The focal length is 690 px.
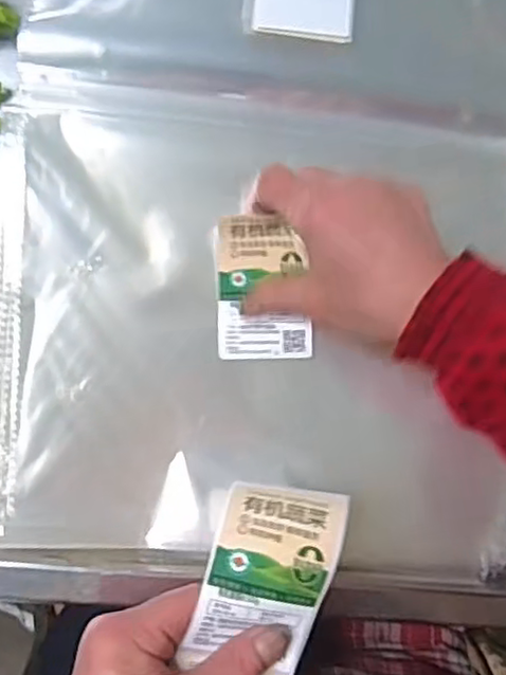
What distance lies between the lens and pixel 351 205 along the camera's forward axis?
0.340 metres

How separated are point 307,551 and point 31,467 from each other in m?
0.165

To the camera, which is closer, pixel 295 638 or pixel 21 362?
pixel 295 638

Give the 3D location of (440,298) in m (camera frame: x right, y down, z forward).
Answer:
(0.086, -0.018, 0.317)

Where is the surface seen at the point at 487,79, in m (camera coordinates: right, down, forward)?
(0.140, -0.154, 0.415)

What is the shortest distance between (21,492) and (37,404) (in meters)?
0.049

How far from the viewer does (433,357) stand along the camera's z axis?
32.3cm

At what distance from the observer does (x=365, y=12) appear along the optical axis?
16.08 inches

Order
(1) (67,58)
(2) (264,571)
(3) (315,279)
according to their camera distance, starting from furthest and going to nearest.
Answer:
(1) (67,58) > (3) (315,279) > (2) (264,571)

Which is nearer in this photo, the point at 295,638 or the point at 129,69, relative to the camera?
the point at 295,638

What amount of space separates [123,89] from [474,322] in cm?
24.1

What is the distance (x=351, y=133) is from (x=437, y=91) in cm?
5.8

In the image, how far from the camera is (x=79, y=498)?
1.281 feet

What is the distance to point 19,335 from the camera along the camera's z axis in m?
0.389

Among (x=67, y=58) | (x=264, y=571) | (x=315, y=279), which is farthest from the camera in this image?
(x=67, y=58)

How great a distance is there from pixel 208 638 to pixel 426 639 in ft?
0.787

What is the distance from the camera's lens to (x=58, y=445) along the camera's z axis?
1.280 ft

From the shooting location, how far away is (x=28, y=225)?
392 millimetres

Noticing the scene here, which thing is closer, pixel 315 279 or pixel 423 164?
pixel 315 279

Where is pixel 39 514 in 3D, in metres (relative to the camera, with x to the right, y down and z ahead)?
(-0.120, 0.099, 0.384)

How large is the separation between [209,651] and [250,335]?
0.175 meters

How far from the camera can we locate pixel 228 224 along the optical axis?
0.396 m

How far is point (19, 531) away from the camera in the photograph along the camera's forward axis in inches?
14.99
